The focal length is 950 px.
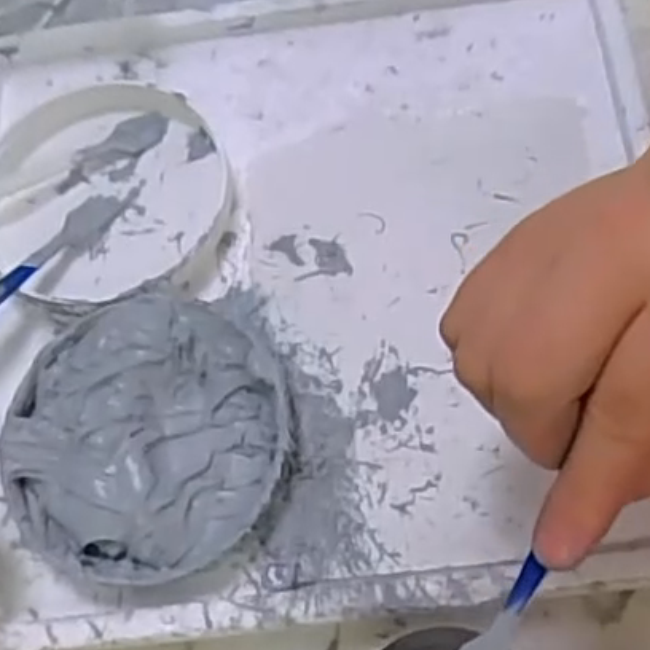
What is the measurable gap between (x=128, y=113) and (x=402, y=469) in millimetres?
189

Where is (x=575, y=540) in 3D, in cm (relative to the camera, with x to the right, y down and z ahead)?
(6.1, 5.3, 23.0)

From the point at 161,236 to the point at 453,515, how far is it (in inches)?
6.15

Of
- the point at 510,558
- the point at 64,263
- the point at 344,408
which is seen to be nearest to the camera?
the point at 510,558

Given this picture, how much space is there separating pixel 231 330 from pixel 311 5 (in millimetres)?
152

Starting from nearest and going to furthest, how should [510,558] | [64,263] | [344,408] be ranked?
[510,558] → [344,408] → [64,263]

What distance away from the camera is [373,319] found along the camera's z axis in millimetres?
352

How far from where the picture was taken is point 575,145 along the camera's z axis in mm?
367

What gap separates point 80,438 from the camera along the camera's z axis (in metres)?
0.335

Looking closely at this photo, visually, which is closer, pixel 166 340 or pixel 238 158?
pixel 166 340

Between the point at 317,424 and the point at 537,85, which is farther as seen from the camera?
the point at 537,85

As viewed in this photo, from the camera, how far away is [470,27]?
0.394 meters

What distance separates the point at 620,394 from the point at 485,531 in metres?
0.109

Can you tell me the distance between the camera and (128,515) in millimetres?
327

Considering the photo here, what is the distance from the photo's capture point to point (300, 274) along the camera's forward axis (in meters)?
0.362

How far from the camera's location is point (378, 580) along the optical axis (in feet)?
1.022

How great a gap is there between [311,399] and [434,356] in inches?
1.84

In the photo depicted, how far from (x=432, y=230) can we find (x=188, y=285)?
9.6cm

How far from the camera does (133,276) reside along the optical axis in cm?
37.2

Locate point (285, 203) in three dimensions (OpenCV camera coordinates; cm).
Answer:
(-1.5, -4.8, 37.3)

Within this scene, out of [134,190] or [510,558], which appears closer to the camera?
[510,558]

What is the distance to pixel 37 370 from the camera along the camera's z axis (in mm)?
350

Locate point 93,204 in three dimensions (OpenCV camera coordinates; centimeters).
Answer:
(-9.1, -4.7, 37.9)
